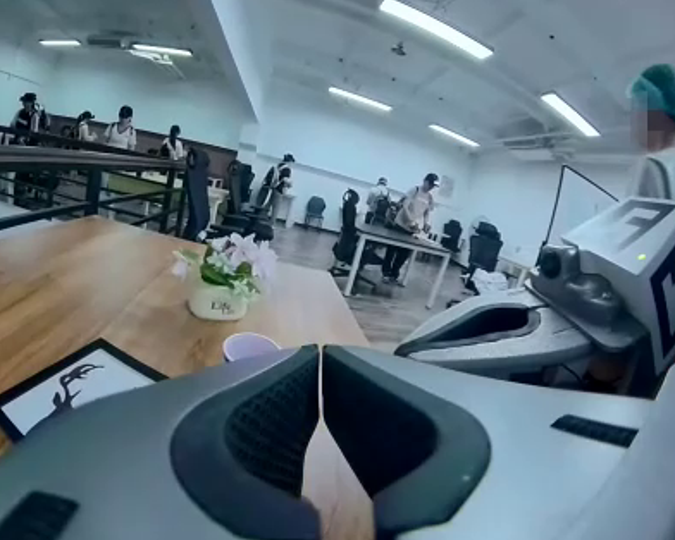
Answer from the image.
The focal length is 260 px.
what depth is point (553, 220) at
Report lengths in centimetres. Roughly is fine. Say it as you would aloud.
One hundred sixty-one centimetres
what depth is point (519, 90) at
Report lengths in centimetres. Roughly is fine. Say it as you would aloud.
Three hundred seventeen centimetres
what depth is point (450, 207) at
Report lengths in centimetres. Roughly is fine. Say it as you would aloud.
Six hundred nine centimetres
what depth is point (207, 196) at
Report lengths in centimetres. Roughly is fine. Say it as you would aloud.
One hundred ninety-five centimetres
what depth is point (117, 67) at
Report lengths in centimetres. Roughly is fine. Say it as you would aloud.
Three hundred thirty-six centimetres
